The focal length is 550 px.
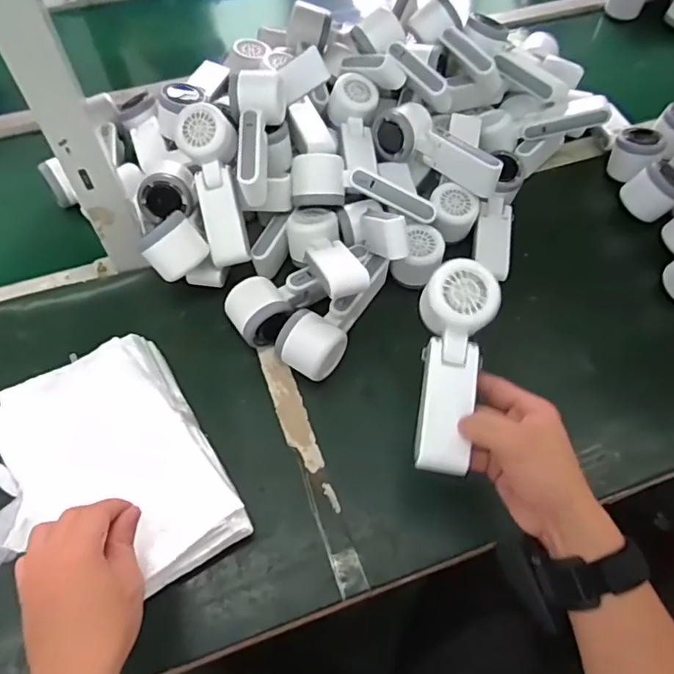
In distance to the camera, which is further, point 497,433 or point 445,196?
point 445,196

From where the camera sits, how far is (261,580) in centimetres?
45.6

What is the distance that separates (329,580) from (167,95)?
22.33 inches

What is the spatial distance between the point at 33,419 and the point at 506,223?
1.766 feet

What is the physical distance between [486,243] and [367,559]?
372mm

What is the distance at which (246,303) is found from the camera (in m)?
0.56

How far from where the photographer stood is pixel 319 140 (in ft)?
2.16

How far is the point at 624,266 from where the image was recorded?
0.68 meters

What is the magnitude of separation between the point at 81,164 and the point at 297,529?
15.30 inches

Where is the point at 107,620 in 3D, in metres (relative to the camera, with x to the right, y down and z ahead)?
(-0.142, 0.176, 0.338)

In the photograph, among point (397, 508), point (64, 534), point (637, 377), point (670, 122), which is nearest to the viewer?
point (64, 534)

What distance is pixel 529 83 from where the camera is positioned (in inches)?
26.67

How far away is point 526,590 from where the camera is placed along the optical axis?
42.5cm

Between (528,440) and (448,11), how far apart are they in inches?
23.00

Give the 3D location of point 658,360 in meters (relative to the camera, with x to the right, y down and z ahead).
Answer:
(0.360, 0.027, 0.611)

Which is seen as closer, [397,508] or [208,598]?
[208,598]

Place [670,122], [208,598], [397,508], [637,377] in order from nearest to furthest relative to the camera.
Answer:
[208,598], [397,508], [637,377], [670,122]

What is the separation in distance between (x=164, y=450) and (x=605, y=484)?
0.40 m

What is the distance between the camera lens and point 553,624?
411 millimetres

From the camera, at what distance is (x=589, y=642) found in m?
0.38

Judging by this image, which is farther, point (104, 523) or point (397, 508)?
point (397, 508)

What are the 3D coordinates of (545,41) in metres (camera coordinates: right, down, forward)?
(0.309, -0.438, 0.809)

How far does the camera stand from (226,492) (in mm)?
461
